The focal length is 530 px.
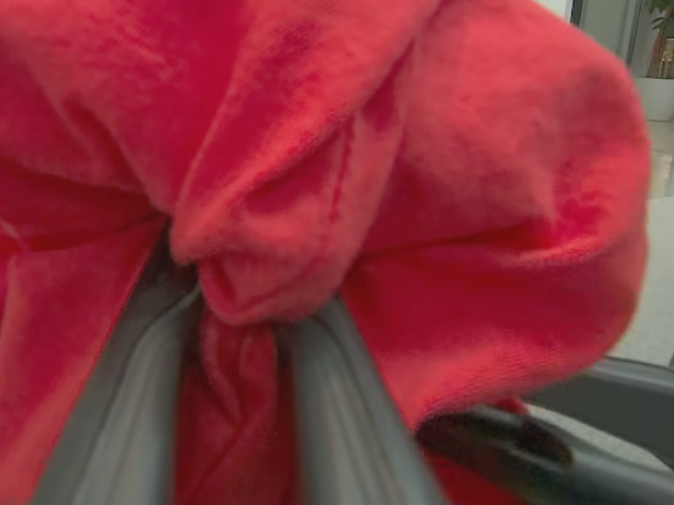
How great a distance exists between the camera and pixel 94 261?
3.25 inches

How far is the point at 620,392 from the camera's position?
0.15 m

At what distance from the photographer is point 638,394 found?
149mm

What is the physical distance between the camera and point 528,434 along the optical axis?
103 millimetres

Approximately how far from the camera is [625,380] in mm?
150

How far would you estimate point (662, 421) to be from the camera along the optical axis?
150 mm
